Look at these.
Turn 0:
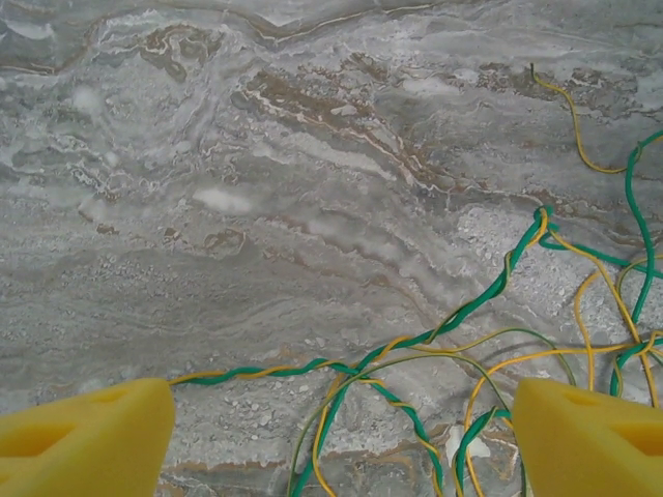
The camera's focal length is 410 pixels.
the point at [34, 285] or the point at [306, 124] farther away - The point at [306, 124]
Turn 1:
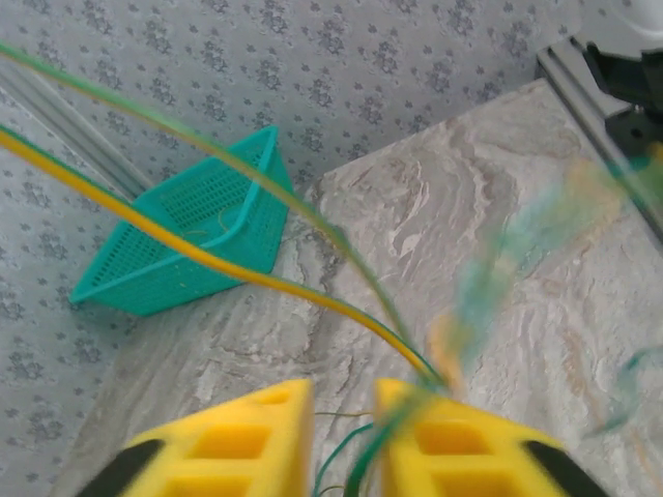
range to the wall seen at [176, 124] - 71.0cm
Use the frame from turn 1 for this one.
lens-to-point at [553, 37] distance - 56.6cm
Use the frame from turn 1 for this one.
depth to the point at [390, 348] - 38.4cm
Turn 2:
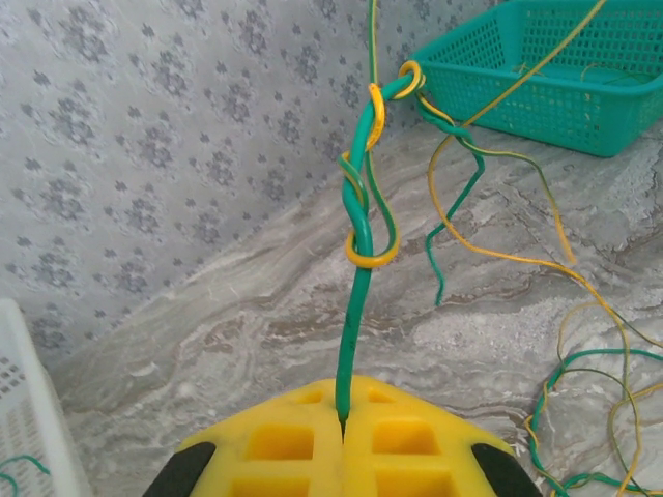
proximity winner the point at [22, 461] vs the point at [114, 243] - The point at [22, 461]
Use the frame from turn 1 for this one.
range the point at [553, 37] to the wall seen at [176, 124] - 60.9cm
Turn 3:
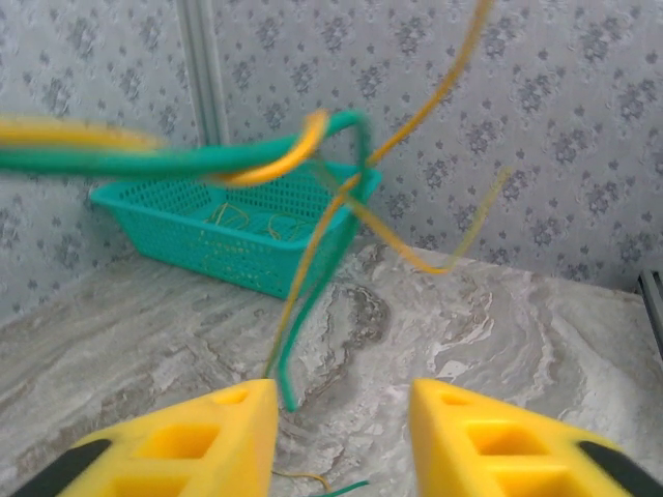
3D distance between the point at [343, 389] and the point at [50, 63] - 52.1cm
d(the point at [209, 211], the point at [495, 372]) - 54.1cm
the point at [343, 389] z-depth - 39.8cm
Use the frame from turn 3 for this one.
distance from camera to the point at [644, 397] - 38.6cm
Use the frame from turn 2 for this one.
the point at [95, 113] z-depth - 43.4cm
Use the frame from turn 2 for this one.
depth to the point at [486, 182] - 52.3cm
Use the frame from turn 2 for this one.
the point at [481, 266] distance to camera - 42.5cm
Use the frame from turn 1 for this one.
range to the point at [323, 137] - 70.7cm
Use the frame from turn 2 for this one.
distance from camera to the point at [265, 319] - 45.7cm
